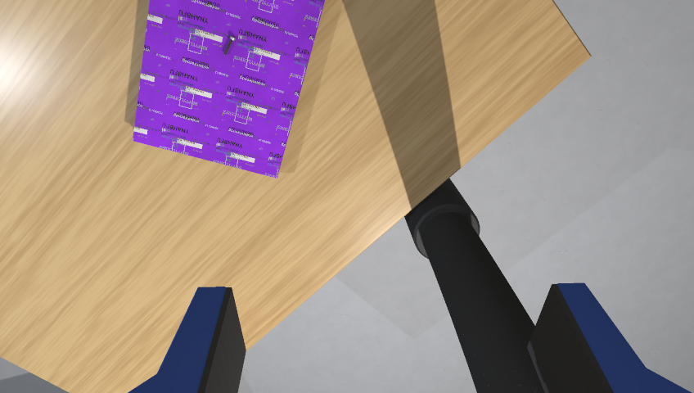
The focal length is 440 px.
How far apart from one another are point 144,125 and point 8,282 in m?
0.321

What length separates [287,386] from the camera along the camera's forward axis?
76.81 inches

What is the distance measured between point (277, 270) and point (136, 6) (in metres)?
0.364

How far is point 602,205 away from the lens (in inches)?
65.07

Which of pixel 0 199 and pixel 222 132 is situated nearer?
pixel 222 132

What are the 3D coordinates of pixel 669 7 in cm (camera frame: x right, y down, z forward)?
(99.7, -58.3, 136.4)

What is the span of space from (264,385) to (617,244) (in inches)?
61.96

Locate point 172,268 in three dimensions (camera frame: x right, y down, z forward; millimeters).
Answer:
(-242, 100, 611)

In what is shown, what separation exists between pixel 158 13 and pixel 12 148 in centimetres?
25.2

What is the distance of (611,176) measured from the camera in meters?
1.603

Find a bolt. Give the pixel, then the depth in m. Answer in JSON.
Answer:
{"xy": [229, 44], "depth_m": 0.470}

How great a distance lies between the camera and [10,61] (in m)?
0.485

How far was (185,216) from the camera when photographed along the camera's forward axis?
22.75 inches

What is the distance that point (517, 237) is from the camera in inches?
66.55

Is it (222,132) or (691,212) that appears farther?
(691,212)

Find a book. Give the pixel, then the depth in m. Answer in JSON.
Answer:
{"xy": [220, 88], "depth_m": 0.493}

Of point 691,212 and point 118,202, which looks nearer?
point 118,202

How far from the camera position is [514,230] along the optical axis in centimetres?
167.7

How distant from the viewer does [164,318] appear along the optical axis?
2.120 ft
